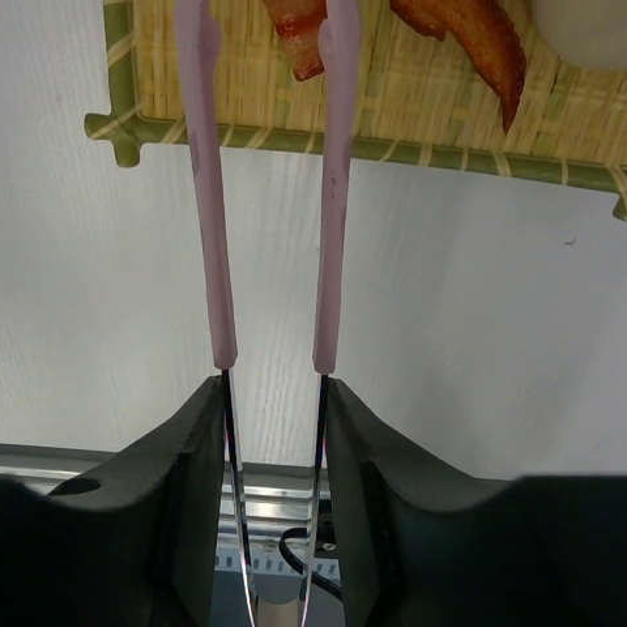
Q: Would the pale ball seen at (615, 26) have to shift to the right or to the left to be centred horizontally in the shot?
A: left
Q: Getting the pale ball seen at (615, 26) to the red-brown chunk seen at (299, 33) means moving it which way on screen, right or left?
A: left
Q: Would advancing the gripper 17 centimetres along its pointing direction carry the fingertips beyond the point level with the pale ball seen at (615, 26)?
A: Yes.
